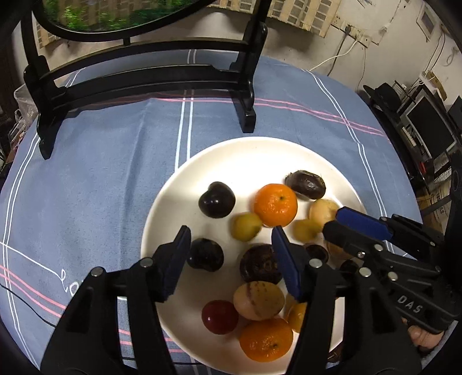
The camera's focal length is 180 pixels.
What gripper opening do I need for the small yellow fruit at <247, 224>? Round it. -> 1 inch
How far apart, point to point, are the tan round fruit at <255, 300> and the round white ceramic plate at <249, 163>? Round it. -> 5 inches
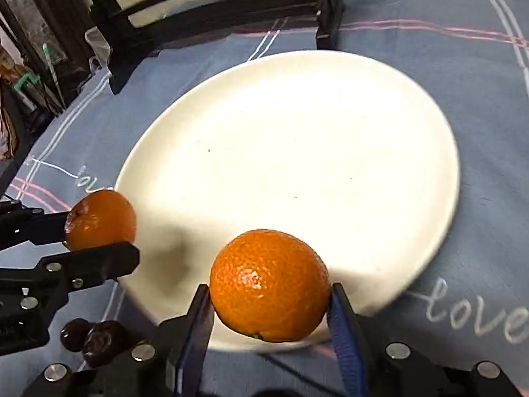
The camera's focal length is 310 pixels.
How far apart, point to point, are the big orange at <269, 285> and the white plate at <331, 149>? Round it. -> 6 inches
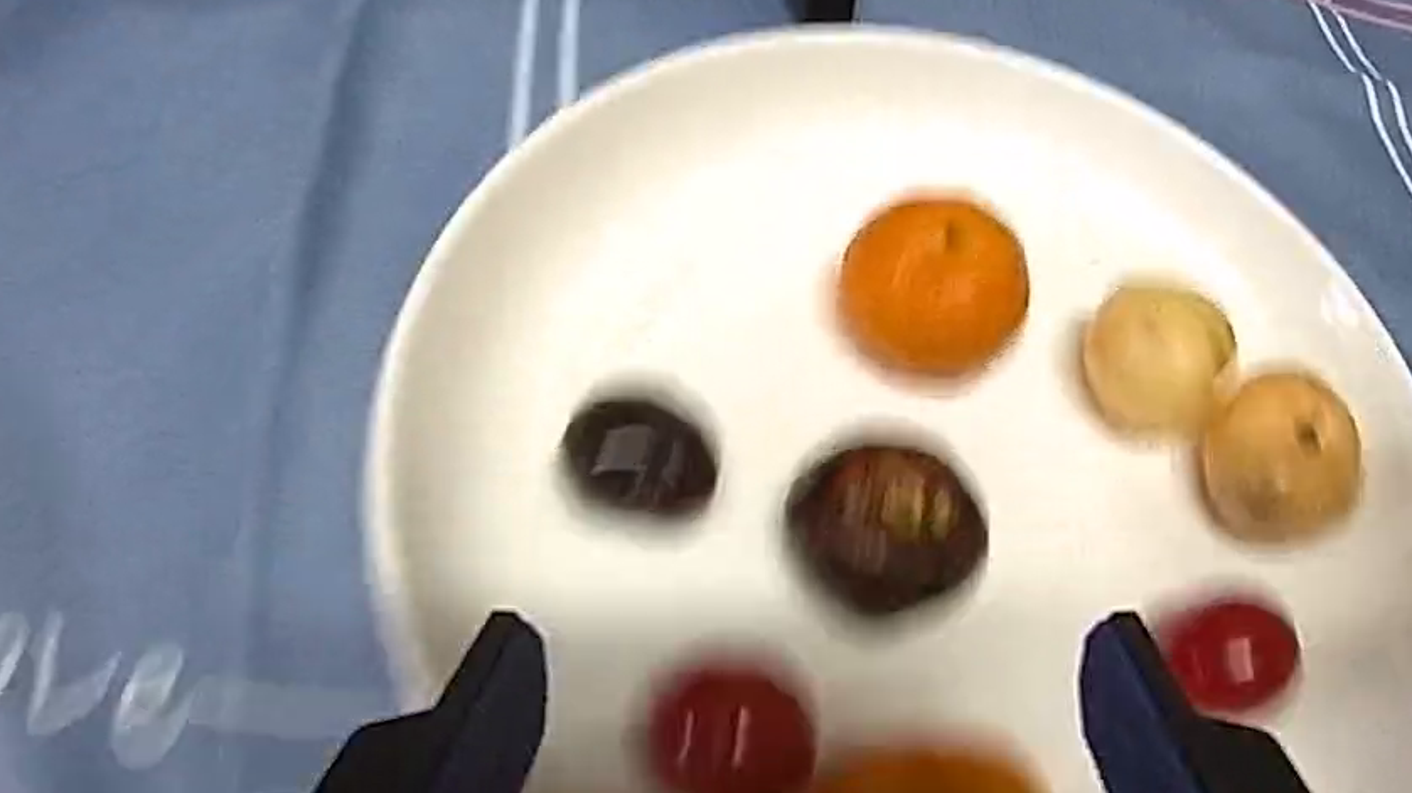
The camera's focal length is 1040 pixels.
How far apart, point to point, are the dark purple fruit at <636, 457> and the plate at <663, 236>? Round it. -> 3 inches
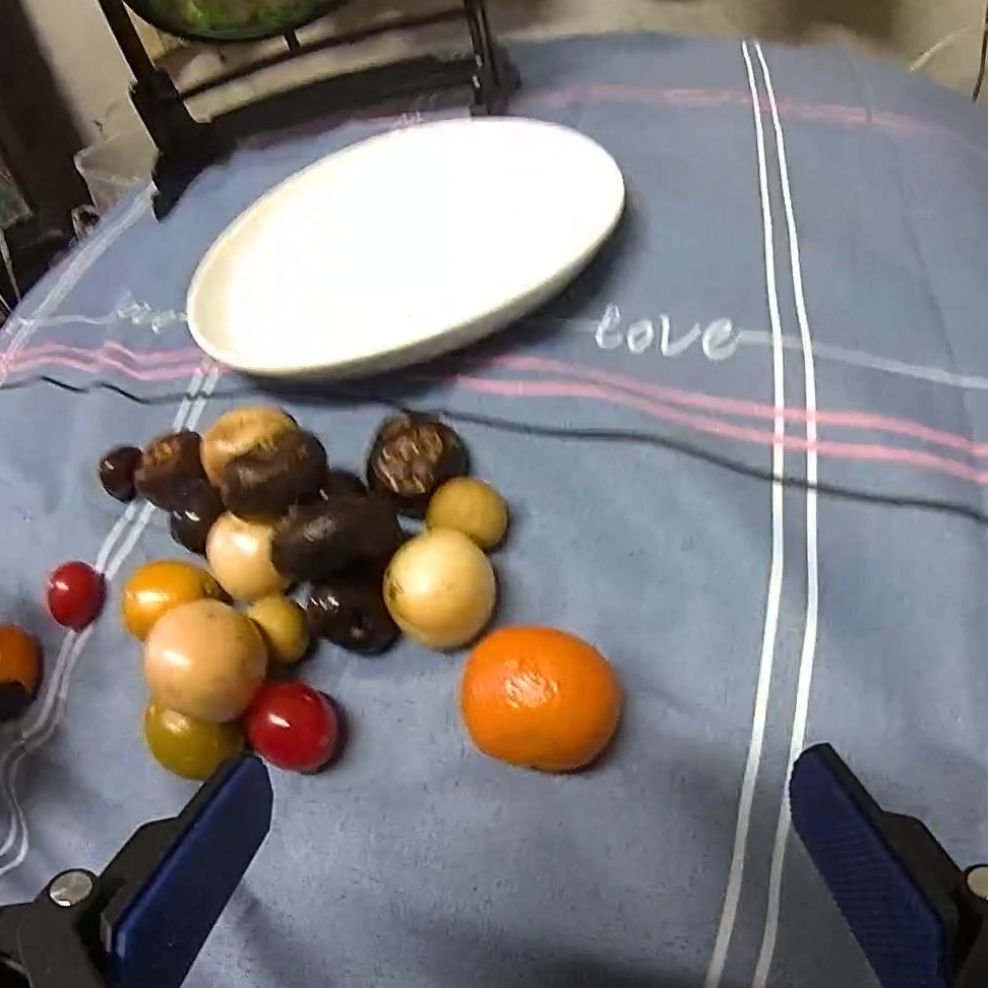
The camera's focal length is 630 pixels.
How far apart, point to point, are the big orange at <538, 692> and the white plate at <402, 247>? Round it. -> 11 inches
